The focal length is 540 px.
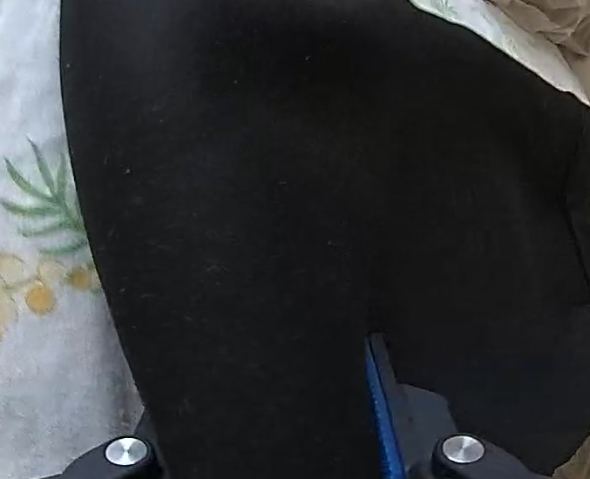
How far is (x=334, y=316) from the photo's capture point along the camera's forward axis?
107 mm

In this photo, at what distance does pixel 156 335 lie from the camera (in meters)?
0.09

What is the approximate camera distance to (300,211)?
114 mm

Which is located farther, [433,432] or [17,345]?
[17,345]

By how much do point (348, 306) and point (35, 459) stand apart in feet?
0.27

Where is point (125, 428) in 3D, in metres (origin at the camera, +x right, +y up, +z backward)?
(-0.043, -0.049, -0.128)

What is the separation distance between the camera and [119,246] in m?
0.10

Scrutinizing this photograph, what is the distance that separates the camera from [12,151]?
135 millimetres

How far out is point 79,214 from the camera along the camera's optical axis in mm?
142

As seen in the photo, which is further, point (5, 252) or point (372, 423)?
point (5, 252)

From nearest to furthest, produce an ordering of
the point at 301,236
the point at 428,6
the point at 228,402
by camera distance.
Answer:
the point at 228,402 < the point at 301,236 < the point at 428,6

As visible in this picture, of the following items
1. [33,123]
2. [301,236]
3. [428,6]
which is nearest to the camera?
[301,236]

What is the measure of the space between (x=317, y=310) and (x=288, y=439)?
0.088ft

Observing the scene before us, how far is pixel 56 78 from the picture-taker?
15.3 cm

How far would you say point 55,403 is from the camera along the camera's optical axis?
0.12 meters

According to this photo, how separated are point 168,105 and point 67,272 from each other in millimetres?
55

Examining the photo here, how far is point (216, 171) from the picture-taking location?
4.20 inches

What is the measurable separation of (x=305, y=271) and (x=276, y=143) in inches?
1.22

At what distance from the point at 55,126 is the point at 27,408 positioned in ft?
0.27

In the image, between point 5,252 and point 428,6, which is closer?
point 5,252

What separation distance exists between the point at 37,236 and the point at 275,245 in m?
0.07

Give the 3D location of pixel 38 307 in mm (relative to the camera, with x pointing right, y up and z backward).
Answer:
(-65, -18, -125)

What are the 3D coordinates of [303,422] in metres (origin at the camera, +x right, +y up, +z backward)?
(0.002, -0.032, -0.090)
